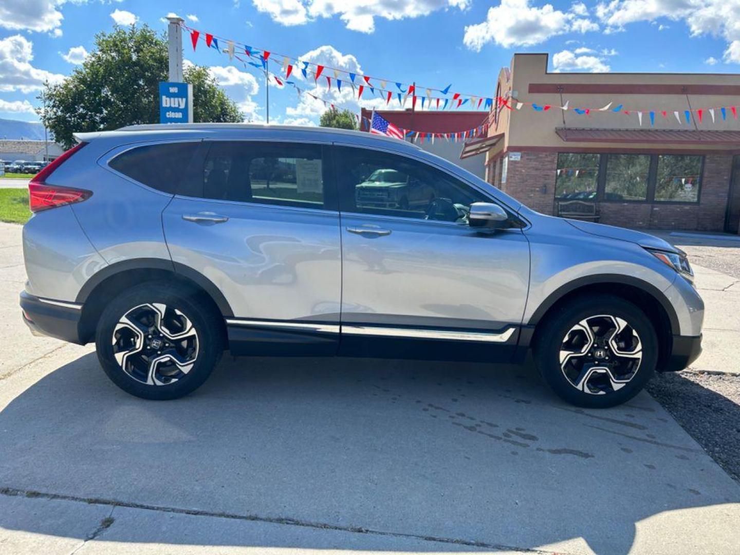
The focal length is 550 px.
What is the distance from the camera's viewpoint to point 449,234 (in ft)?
12.4

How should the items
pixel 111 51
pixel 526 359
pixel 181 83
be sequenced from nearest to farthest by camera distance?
1. pixel 526 359
2. pixel 181 83
3. pixel 111 51

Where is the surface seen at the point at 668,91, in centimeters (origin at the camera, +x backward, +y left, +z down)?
(-1811, -976, -610)

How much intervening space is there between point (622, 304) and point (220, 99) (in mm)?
18581

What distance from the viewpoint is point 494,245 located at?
377cm

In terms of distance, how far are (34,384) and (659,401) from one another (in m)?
4.77

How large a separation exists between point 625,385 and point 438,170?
2041 mm

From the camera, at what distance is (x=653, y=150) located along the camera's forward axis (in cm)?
1828

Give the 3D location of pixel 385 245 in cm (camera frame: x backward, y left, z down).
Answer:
(-373, -11, -22)

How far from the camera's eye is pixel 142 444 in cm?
332

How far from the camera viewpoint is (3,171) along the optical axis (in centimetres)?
5881

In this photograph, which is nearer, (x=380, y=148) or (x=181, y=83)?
(x=380, y=148)

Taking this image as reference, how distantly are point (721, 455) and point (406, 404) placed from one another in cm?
202

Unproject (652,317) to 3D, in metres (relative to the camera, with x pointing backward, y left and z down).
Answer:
(-4.07, -2.08, 0.30)

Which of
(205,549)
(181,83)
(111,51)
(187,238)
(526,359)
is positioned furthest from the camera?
(111,51)

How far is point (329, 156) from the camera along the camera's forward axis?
12.9 ft

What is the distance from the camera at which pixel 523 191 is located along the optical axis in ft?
62.5

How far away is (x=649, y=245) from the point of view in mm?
3982

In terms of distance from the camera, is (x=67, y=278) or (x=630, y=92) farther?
(x=630, y=92)

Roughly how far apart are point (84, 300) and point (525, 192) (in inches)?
679

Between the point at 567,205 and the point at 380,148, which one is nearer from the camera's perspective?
the point at 380,148

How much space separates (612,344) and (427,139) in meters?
27.6

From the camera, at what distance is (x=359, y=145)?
13.0 feet
